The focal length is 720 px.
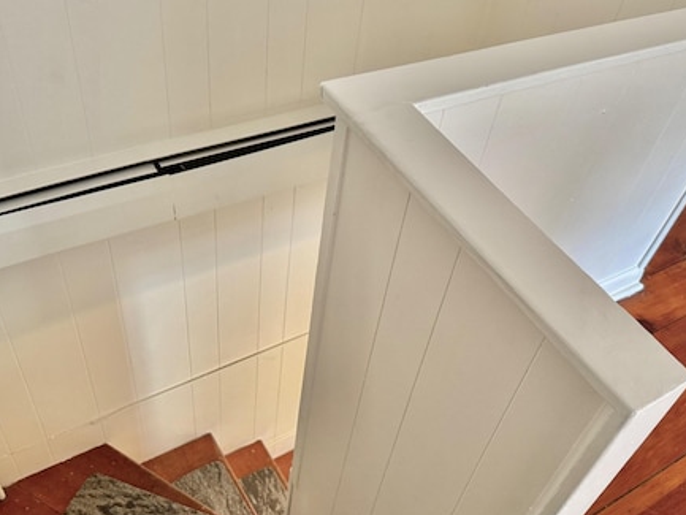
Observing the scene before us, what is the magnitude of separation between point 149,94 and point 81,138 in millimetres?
172

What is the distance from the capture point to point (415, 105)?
1075 millimetres

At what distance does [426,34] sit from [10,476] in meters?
1.76

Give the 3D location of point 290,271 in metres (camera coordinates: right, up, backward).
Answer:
(-0.16, -0.05, -2.20)

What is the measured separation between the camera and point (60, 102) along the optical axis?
1.47 meters

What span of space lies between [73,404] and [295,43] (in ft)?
3.96

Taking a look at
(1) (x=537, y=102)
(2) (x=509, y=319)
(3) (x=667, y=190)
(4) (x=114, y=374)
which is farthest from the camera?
(4) (x=114, y=374)

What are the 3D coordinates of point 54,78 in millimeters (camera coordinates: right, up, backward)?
(-562, 348, -1435)

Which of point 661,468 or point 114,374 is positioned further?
point 114,374

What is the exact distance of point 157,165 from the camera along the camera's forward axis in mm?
1647

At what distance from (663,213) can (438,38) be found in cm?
76

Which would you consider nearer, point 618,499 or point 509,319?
point 509,319

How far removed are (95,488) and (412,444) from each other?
1.43 meters

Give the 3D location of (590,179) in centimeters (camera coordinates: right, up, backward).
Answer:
(54, 17, -155)

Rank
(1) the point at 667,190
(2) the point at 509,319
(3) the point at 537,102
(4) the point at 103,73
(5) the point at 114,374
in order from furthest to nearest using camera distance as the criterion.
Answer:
(5) the point at 114,374, (1) the point at 667,190, (4) the point at 103,73, (3) the point at 537,102, (2) the point at 509,319

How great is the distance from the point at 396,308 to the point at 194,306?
3.65ft

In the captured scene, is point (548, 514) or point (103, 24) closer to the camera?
point (548, 514)

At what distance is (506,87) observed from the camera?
118 cm

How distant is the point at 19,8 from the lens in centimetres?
132

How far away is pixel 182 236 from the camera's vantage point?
6.13 ft

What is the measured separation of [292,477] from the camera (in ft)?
5.55

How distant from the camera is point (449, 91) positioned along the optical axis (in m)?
1.12

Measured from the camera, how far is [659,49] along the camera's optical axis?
1305 millimetres
